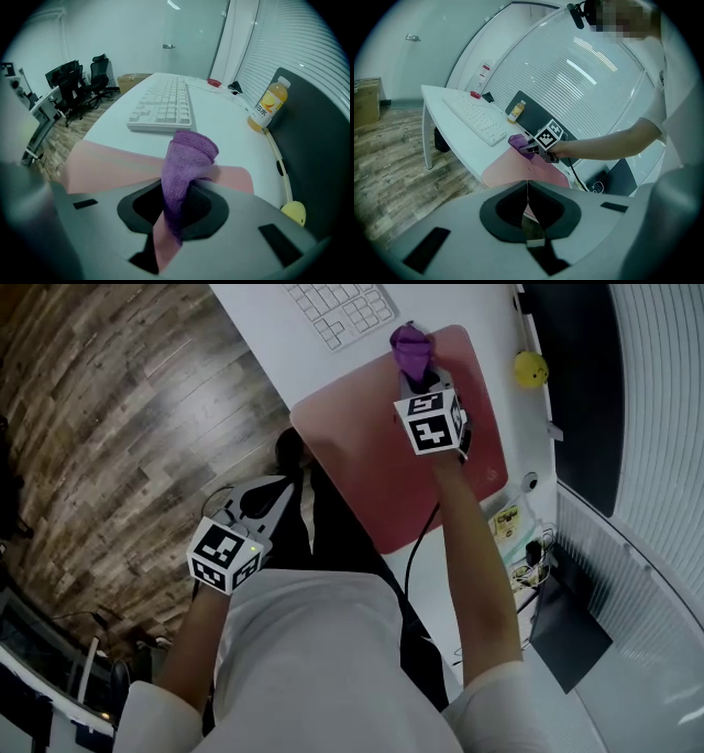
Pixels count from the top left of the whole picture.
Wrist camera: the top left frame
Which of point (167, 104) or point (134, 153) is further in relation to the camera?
point (167, 104)

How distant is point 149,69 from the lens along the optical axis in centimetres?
137.0

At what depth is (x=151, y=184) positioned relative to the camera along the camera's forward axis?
82 millimetres

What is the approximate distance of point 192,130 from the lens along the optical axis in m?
0.188

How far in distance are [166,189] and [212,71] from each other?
167.4cm

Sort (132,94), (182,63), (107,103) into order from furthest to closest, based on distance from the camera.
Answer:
1. (107,103)
2. (182,63)
3. (132,94)

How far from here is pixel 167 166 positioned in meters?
0.093

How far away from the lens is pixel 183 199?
0.080m

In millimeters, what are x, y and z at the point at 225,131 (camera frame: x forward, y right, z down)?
(201, 132, -19)

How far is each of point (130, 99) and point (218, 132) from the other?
28.8 cm

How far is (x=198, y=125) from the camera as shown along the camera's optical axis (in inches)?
7.96

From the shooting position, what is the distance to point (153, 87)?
0.816 feet

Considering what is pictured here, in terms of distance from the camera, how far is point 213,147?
0.098 metres

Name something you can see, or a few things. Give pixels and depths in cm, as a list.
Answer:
- purple cloth (187, 156): 8.8 cm

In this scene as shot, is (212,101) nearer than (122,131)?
No

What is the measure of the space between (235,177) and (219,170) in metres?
0.037

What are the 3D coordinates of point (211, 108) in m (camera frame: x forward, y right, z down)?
(0.262, 0.123, -0.102)

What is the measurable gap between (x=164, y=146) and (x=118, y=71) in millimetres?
2417
